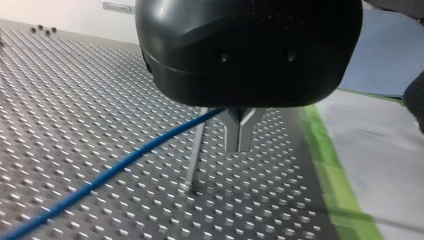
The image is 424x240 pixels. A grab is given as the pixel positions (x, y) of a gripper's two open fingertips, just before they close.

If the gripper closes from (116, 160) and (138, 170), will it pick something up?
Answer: Yes

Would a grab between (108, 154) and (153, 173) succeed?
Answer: Yes

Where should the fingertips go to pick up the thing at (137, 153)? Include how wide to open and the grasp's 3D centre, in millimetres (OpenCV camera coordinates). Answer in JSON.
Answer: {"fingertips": [[119, 156], [141, 170]], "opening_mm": 34, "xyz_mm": [-92, 36, 329]}

